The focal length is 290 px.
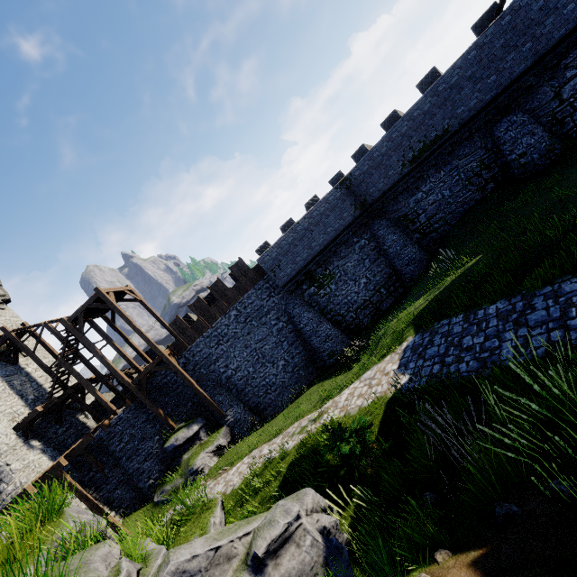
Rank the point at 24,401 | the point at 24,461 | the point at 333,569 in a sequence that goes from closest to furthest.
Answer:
the point at 333,569 < the point at 24,461 < the point at 24,401

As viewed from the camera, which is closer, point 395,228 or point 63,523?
point 63,523

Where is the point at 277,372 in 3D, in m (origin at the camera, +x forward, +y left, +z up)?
(20.97, 0.82, -6.13)

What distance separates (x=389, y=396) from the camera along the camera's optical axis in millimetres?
8562

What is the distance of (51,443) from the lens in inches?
773

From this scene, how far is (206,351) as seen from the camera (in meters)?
20.6

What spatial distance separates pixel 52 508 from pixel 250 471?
6902 millimetres

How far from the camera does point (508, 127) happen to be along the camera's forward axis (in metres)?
14.3

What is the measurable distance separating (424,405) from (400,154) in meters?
15.6

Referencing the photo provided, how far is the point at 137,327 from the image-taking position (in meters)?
19.1

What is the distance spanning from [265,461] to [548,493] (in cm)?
937

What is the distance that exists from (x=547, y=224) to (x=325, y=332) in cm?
1277

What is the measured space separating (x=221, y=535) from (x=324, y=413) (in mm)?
6864

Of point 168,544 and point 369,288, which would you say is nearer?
point 168,544

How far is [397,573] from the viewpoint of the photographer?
3.36 meters

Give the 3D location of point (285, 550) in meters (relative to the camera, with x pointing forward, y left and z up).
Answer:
(3.94, 0.04, -3.57)

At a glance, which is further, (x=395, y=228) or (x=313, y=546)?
(x=395, y=228)

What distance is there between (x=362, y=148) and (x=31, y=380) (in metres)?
31.1

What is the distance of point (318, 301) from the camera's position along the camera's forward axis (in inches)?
821

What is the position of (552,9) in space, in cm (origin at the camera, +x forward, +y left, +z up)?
(1202, -1098, 1162)

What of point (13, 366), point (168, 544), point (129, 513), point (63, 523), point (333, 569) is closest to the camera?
point (333, 569)

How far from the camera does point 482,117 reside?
48.8 ft

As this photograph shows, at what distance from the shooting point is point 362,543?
5488 mm
